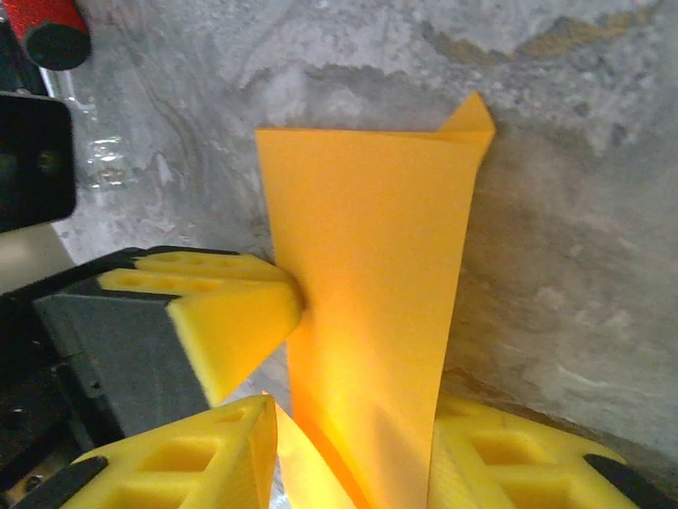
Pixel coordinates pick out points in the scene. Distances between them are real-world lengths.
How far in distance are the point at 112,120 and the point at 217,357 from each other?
24.4 centimetres

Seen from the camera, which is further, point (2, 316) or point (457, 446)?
point (2, 316)

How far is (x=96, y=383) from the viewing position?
0.132m

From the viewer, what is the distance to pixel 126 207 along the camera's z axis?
328mm

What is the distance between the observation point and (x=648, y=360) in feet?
0.223

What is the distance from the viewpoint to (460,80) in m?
0.080

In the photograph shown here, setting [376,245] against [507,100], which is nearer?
[507,100]

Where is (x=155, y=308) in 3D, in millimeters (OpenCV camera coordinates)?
(-51, 15, 114)

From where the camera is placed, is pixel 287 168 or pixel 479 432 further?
pixel 287 168

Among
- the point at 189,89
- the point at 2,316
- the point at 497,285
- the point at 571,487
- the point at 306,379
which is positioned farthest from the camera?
the point at 189,89

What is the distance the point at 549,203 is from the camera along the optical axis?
73mm

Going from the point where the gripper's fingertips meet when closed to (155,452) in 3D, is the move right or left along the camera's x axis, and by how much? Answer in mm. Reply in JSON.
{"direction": "left", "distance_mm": 32}

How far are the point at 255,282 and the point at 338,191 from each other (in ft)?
0.141

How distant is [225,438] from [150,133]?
20.9 cm

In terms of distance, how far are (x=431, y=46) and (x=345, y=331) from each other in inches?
3.02

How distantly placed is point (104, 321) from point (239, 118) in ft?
0.270

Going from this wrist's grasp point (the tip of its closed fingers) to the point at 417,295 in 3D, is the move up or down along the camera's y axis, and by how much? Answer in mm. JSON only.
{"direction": "up", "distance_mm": 26}

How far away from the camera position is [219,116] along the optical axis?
6.35 inches

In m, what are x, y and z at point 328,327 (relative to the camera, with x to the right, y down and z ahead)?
(-0.004, 0.023, 0.130)

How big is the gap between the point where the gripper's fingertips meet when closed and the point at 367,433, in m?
0.034

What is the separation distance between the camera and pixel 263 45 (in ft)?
0.415

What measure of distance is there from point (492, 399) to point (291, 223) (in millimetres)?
79

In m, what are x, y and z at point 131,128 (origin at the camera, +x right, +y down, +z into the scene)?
(-0.131, -0.079, 0.258)

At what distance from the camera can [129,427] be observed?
5.11 inches

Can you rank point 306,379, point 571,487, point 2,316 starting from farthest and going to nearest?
point 306,379, point 2,316, point 571,487

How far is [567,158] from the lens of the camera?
2.72 inches

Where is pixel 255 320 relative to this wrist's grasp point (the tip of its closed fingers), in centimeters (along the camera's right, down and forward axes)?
(-2.7, -1.5, 3.4)
